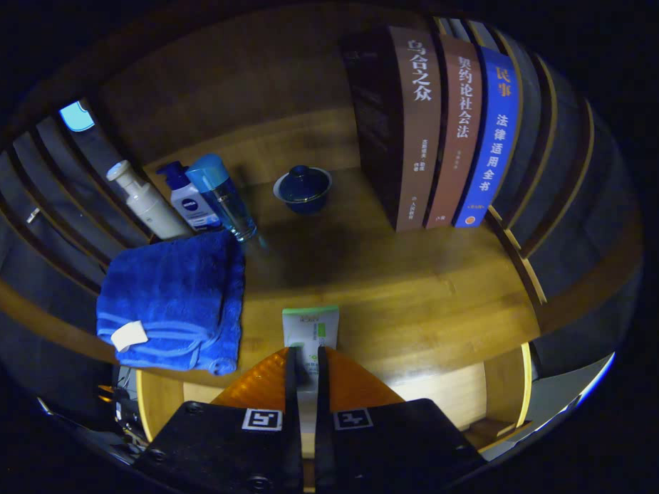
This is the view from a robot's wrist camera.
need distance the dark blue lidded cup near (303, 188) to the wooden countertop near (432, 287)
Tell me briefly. Estimated: 19.6 cm.
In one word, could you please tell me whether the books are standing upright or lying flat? Upright
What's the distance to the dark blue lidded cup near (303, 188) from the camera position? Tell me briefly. About 27.4 cm.
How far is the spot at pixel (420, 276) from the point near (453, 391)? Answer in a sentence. I get 20.8 cm.
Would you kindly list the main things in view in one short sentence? There are three books, a blue towel, three bottles, a lidded bowl, a white and green packet, and a gripper on or above a wooden surface.
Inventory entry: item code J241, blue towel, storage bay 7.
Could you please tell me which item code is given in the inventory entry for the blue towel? Item code J241
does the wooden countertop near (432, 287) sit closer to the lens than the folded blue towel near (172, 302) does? no
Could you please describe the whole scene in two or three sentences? A wide-angle view looks down on a wooden surface with a blue towel and several bottles on the left, a small dark lidded bowl near the back, and three thick books on the right. A small white and green packet lies in front of the gripper, whose dark jaws with orange parts and square markers reach in from the bottom. The edges of the view are dark and curved.
